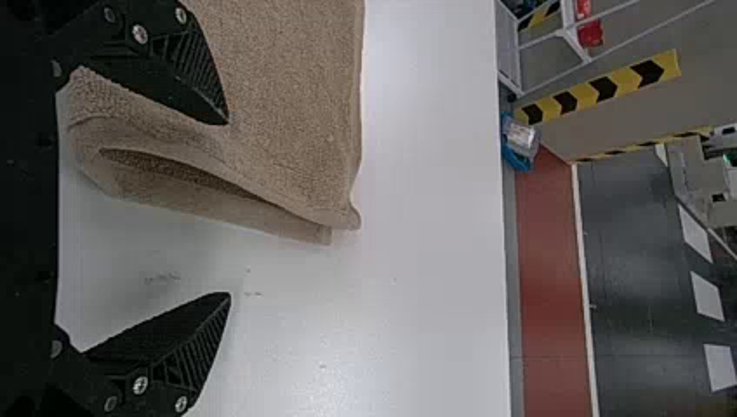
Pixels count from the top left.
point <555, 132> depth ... 234.2 cm
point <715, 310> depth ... 597.3 cm
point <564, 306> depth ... 236.0 cm
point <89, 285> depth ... 16.8 cm
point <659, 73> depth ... 175.3 cm
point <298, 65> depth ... 25.3 cm
